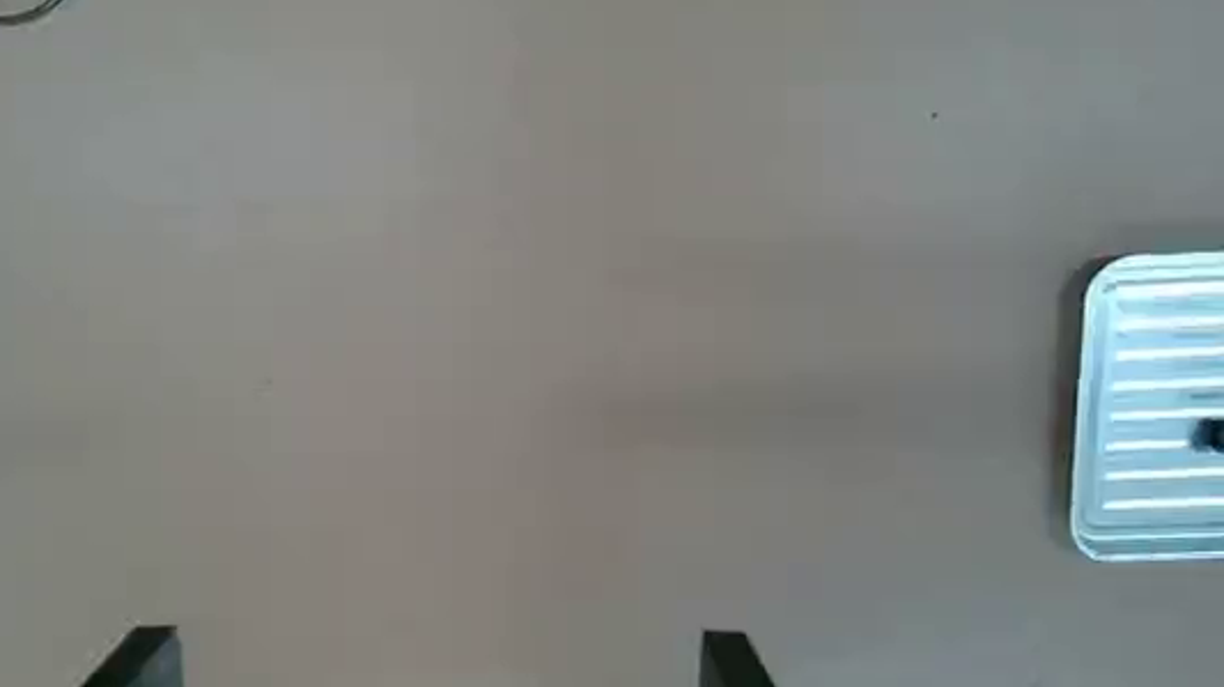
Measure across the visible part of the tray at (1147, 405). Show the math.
Real size ≈ 20.0 cm
Opposite edges: (1143, 253), (1143, 561)
Size in pixels = 561 − 253 = 308 px
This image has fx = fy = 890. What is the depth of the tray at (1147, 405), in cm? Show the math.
Distance = focal length × real size / size in pixels = 890 × 20.0 / 308 = 57.8 cm
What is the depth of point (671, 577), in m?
0.598
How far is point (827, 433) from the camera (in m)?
0.578
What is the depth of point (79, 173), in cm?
56.5
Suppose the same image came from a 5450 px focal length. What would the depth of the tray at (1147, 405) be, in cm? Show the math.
Distance = focal length × real size / size in pixels = 5450 × 20.0 / 308 = 353.9 cm
